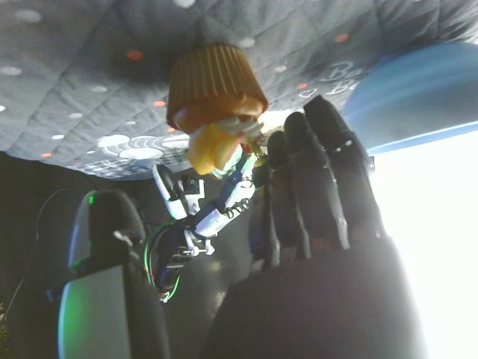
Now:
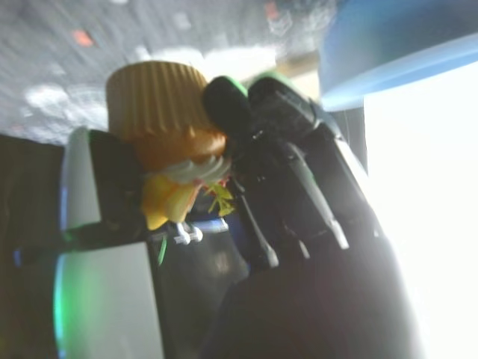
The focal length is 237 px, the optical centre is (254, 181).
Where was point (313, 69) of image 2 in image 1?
hidden
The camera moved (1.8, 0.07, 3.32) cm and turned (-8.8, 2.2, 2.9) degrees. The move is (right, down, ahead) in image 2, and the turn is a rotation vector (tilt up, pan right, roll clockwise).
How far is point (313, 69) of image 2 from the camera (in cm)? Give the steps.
Same point in image 1: hidden, so can't triangulate
Depth by eye ≈ 24.0 cm
